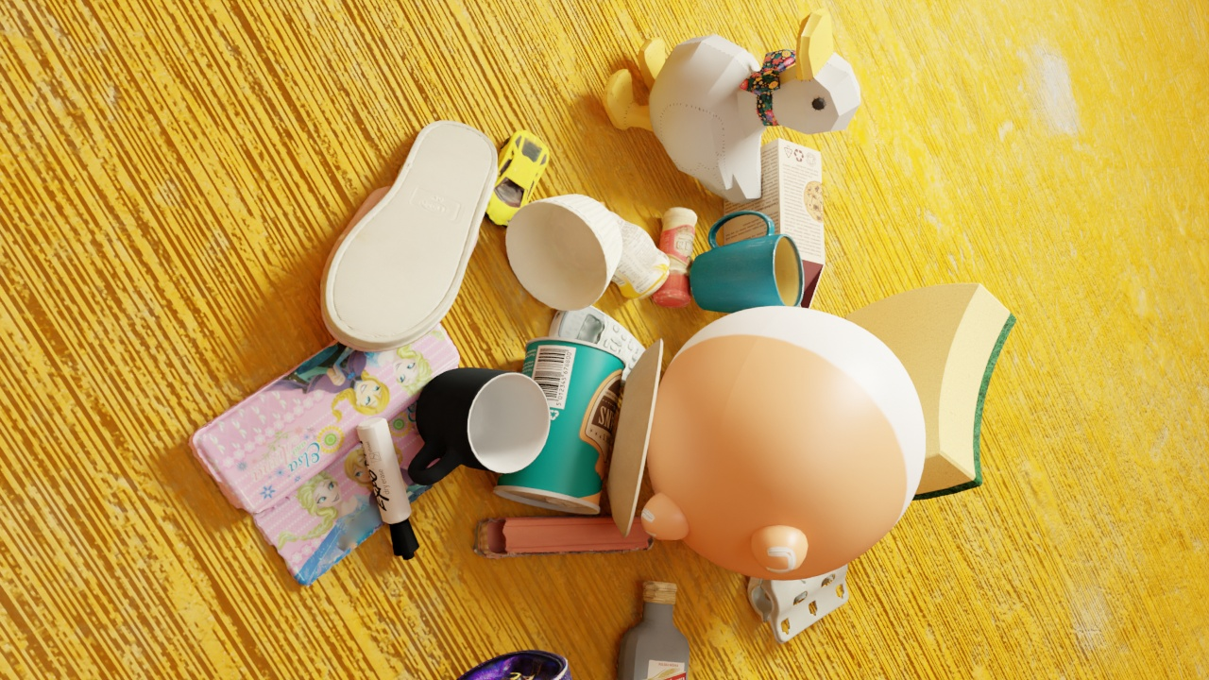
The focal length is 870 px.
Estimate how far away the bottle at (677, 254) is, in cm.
96.4
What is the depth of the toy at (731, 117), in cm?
91.7
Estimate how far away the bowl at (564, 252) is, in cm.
85.5
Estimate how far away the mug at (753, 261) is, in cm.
93.5
